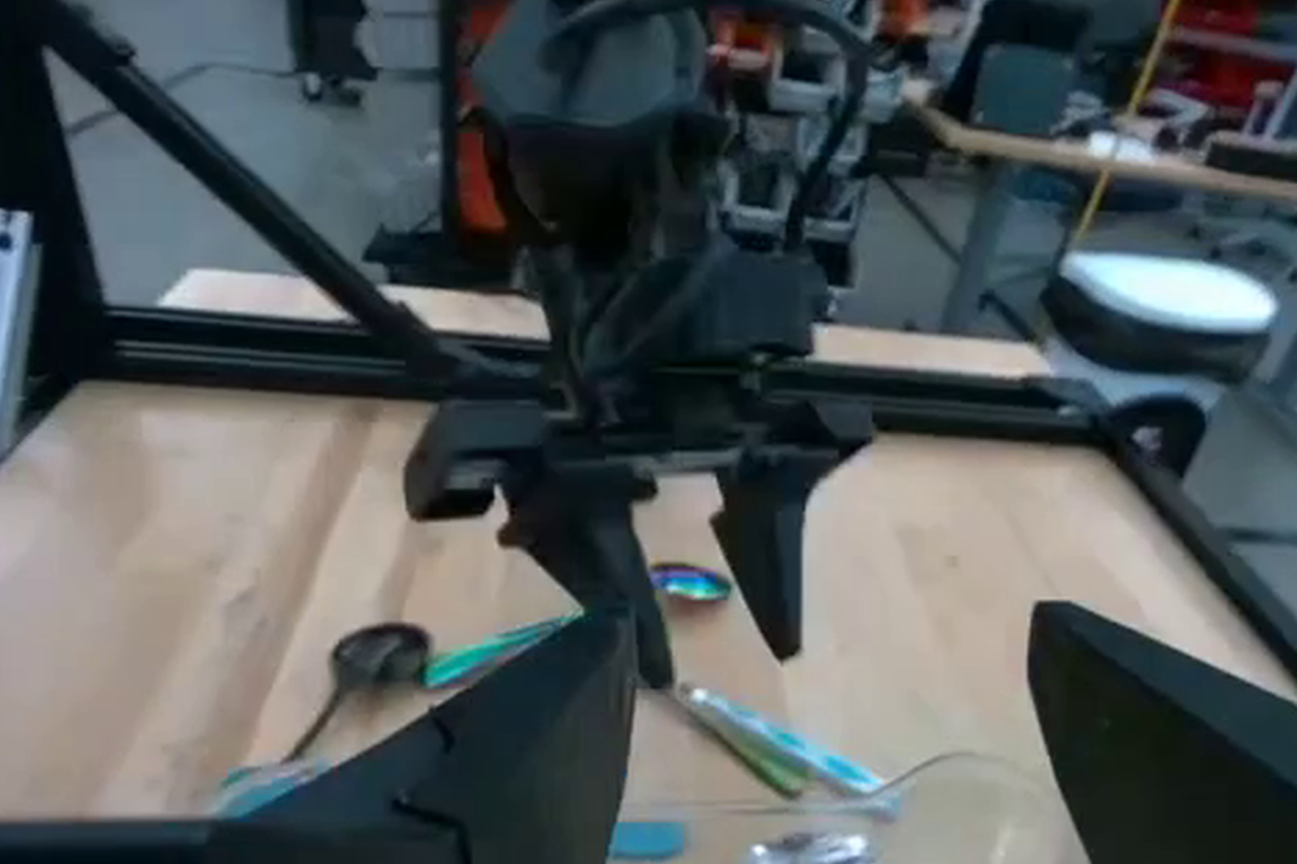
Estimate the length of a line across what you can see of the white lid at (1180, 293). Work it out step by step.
Actual size ≈ 45.8 cm
Opposite edges: (1064, 279), (1276, 305)
Size in the image = √((1276 - 1064)² + (305 - 279)²) = 214 px
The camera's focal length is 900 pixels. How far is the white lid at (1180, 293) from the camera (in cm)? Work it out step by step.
Distance = focal length · actual size / size in the image = 900 · 45.8 / 214 = 192.6 cm
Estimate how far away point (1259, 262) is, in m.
3.756
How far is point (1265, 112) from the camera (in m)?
3.706
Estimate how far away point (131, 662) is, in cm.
39.6
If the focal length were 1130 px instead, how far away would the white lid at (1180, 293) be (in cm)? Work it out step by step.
Distance = focal length · actual size / size in the image = 1130 · 45.8 / 214 = 241.8 cm
